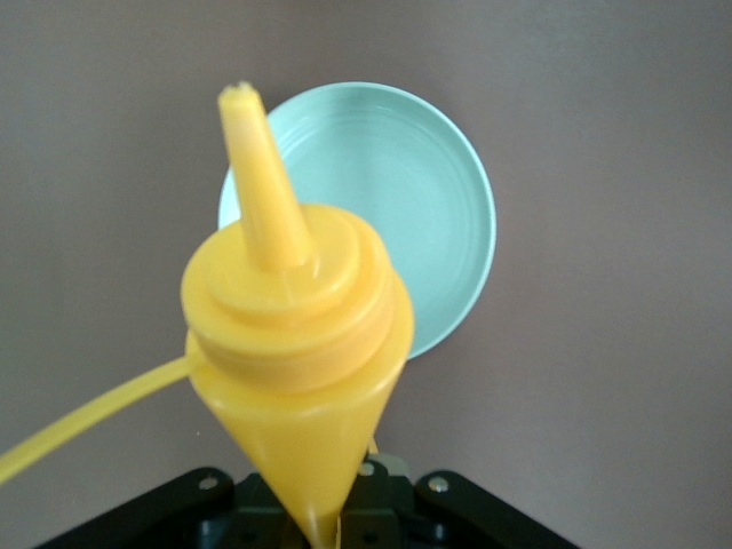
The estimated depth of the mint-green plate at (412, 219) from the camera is 0.317 m.
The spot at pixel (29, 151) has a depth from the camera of 0.387 m.
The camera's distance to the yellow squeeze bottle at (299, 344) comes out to 0.081 m.
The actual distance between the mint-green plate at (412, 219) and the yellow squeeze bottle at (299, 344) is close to 0.246 m.
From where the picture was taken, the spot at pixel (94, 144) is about 0.372 m away.
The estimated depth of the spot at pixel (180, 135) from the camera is 0.354 m.
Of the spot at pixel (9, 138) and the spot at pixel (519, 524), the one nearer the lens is the spot at pixel (519, 524).
